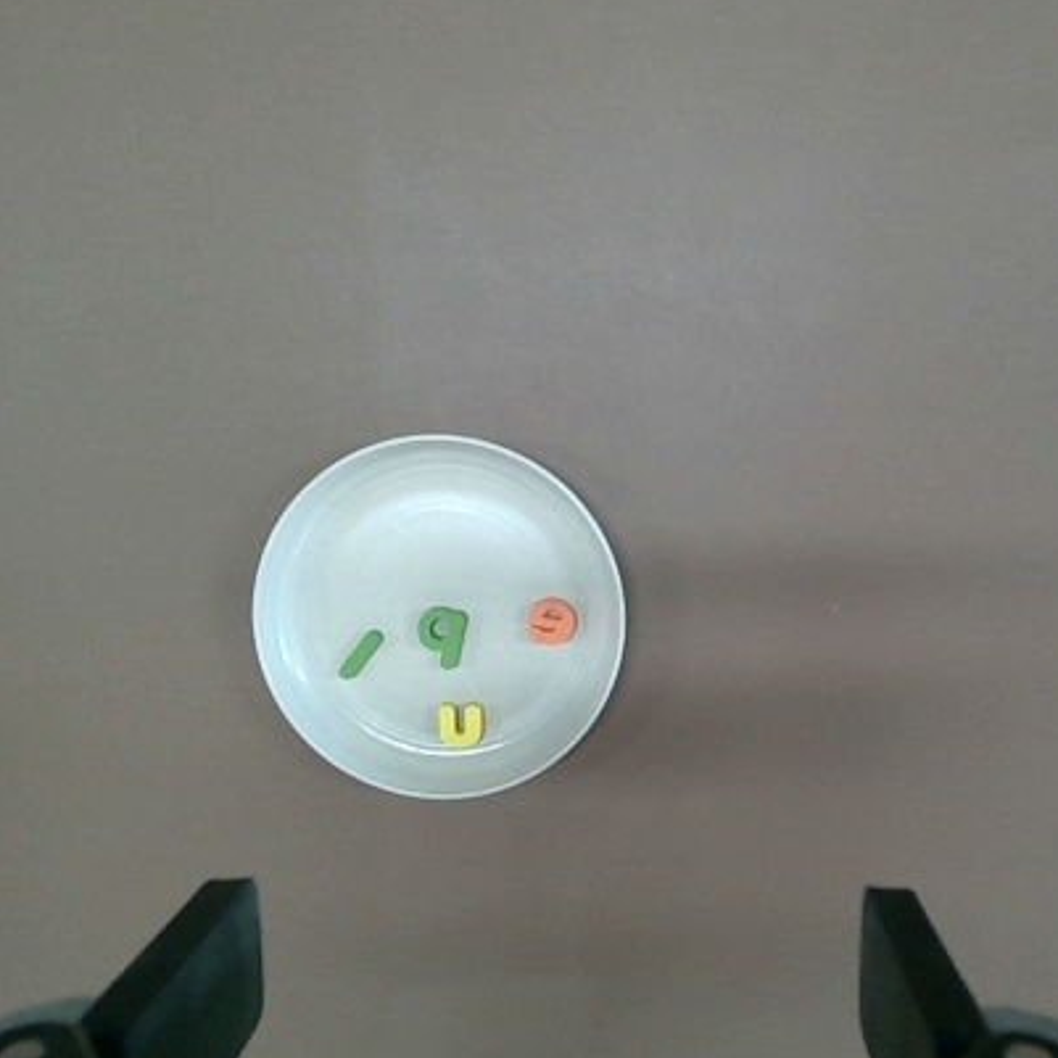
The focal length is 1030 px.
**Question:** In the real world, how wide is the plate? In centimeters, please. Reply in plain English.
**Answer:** Something like 19.7 cm.

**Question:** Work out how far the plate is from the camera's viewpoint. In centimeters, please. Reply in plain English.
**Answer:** The camera is 56.4 cm from the plate.

